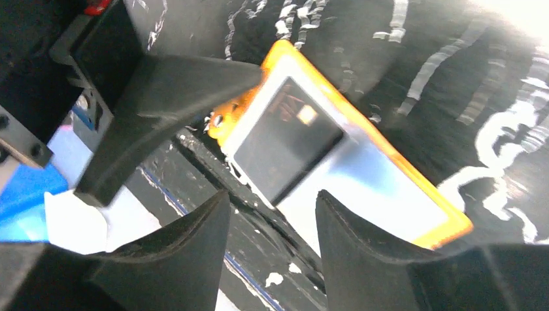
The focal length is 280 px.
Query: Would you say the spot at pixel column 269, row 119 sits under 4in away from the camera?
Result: no
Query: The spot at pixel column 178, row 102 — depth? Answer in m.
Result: 0.16m
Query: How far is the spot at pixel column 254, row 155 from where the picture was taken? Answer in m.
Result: 0.22m
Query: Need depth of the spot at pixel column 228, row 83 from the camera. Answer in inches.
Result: 7in
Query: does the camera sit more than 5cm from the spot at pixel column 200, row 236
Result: yes
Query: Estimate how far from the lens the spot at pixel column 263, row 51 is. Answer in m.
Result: 0.20m
